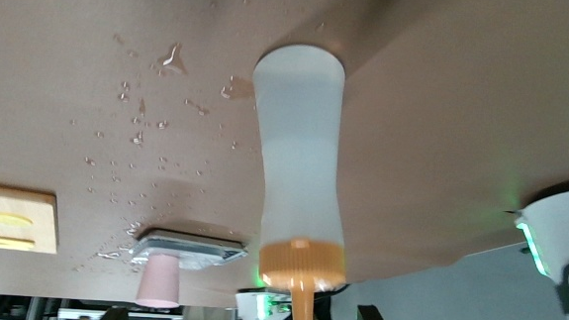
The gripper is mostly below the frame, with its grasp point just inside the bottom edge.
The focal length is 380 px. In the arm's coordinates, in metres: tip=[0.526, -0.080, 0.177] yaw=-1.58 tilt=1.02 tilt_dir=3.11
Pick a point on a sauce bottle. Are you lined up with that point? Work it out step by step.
Sauce bottle: pixel (299, 160)
Where the gripper would land, going straight down: (262, 4)
Gap right in the picture ~ 0.026 m
Gap up in the picture ~ -0.043 m
Picture right, in the arm's axes = (cos(yaw), sin(yaw)) = (cos(-1.58), sin(-1.58)) = (-0.009, -1.000)
Picture up, in the arm's axes = (-sin(yaw), cos(yaw)) = (1.000, -0.009)
Move = gap right * picture right + gap up * picture up = 0.026 * (-0.009, -1.000) + (-0.043) * (1.000, -0.009) = (-0.043, -0.026) m
New position = tip + move = (0.526, -0.080) + (-0.043, -0.026) = (0.483, -0.106) m
Length of the move = sqrt((-0.043)**2 + (-0.026)**2) = 0.050 m
Lined up (within 0.02 m)? 0.050 >= 0.02, so no
